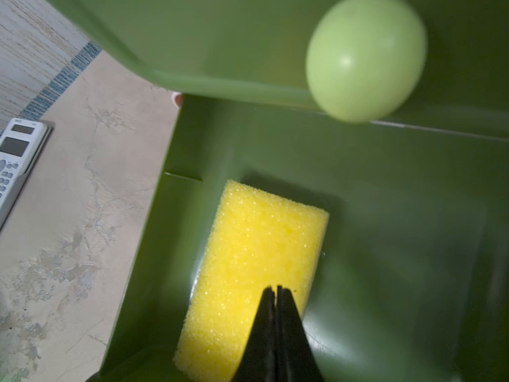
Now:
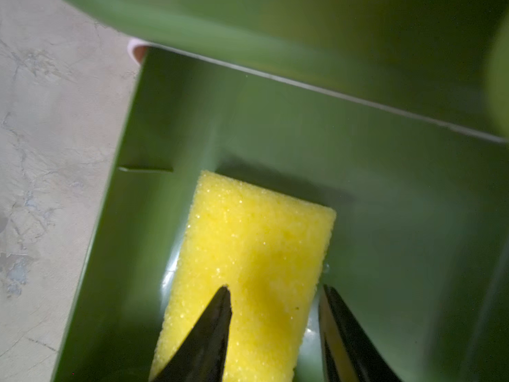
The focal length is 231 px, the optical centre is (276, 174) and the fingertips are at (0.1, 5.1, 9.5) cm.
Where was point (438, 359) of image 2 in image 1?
[425, 345]
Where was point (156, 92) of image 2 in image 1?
[186, 124]
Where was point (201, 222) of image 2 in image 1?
[225, 218]
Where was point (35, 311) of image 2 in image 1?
[96, 312]
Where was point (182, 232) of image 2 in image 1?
[207, 230]
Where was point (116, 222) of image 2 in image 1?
[157, 215]
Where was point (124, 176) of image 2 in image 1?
[168, 179]
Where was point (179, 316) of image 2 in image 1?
[204, 293]
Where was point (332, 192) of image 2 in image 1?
[328, 197]
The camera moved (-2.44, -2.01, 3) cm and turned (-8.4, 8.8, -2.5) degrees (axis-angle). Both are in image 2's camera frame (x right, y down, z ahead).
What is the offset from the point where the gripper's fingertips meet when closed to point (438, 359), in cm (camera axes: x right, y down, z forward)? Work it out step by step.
In image 1: (425, 345)
Lens distortion: small
Corrected for the turn = (425, 345) rotated by (8.4, -8.8, 2.5) degrees = (363, 292)
Disparity in x = 363 - 438 = -75 px
Pixels from centre = 363 - 276 = 87 px
Depth = (focal length · move right - pixels from centre · move ahead) / disparity = (231 · (-2.44) - 87 · 3) / (-75) = (-563.64 - 261) / (-75) = -824.64 / (-75) = 11.0 cm
Right of the camera ≈ 7.8 cm
Down from the camera ≈ 8.2 cm
Offset = (right, down, depth) - fingertips = (7.8, 8.2, 11.0) - (0.1, 5.1, 9.5) = (7.7, 3.1, 1.5) cm
Between the fingers? no
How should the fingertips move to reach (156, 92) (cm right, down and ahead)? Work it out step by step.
In image 1: (186, 124)
Lens distortion: small, but non-square pixels can throw off triangulation
Estimated depth ≈ 10.7 cm
Right of the camera ≈ -5.6 cm
Down from the camera ≈ -3.6 cm
Offset = (right, down, depth) - fingertips = (-5.6, -3.6, 10.7) - (0.1, 5.1, 9.5) = (-5.7, -8.7, 1.2) cm
Between the fingers? no
